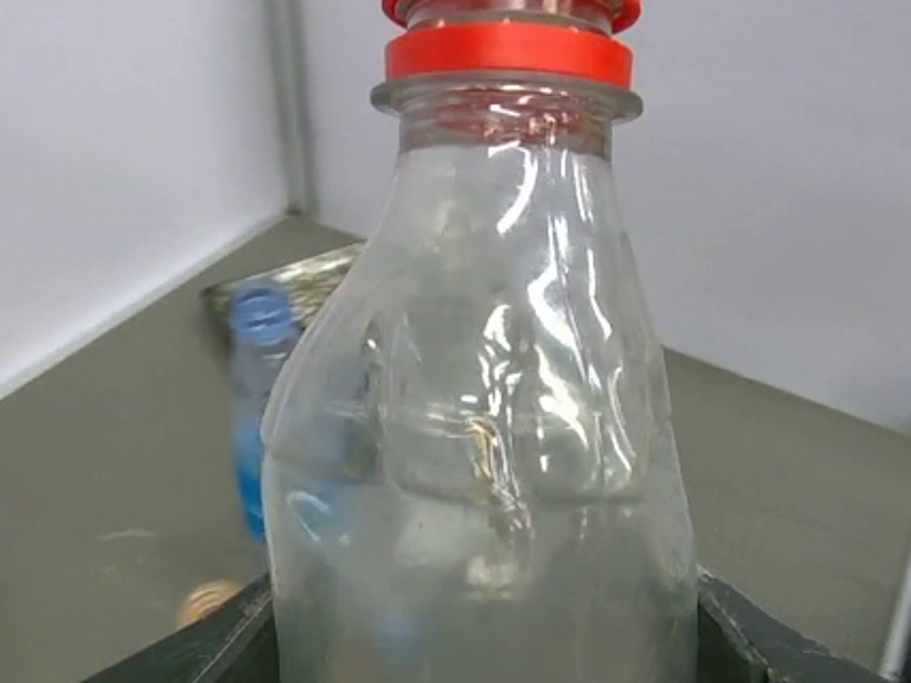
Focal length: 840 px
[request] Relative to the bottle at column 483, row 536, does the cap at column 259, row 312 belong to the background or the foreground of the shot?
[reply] the background
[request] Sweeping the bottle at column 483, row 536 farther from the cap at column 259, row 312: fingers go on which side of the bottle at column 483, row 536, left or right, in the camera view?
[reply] left
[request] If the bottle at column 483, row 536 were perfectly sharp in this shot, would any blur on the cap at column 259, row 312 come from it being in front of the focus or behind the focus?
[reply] behind the focus
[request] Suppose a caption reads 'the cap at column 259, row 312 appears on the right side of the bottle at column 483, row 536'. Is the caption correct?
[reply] no
